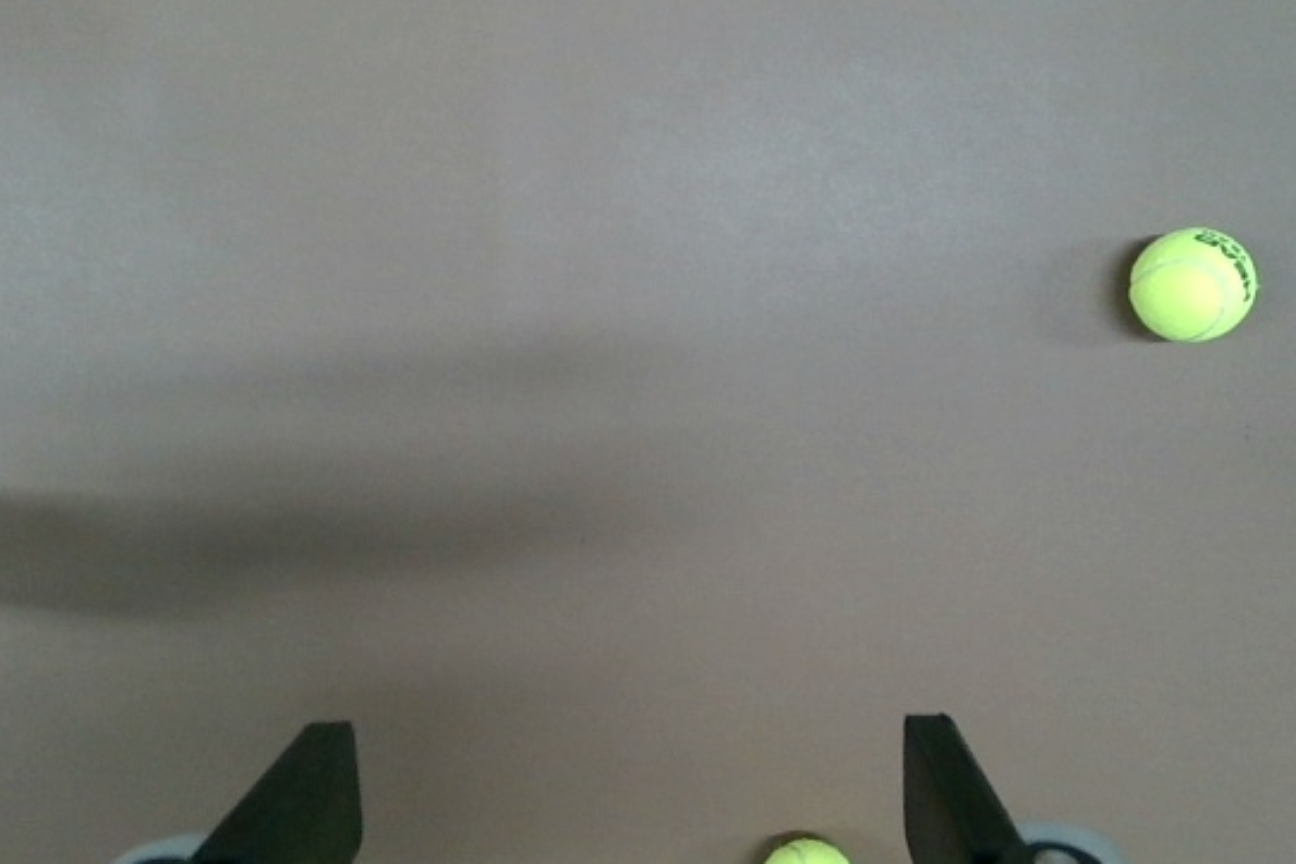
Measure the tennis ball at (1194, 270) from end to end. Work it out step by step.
True size ≈ 6.4 cm
Edge pixels: (1194, 228), (1194, 341)
Size in pixels = 341 - 228 = 113 px
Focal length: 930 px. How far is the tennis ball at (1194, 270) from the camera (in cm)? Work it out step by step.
Distance from the camera = focal length * true size / size in pixels = 930 * 6.4 / 113 = 52.7 cm
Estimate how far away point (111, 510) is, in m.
0.584
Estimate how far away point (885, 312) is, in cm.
57.0
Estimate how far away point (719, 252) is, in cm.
56.4
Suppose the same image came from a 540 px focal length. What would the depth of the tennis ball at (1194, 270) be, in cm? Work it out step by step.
Distance from the camera = focal length * true size / size in pixels = 540 * 6.4 / 113 = 30.6 cm
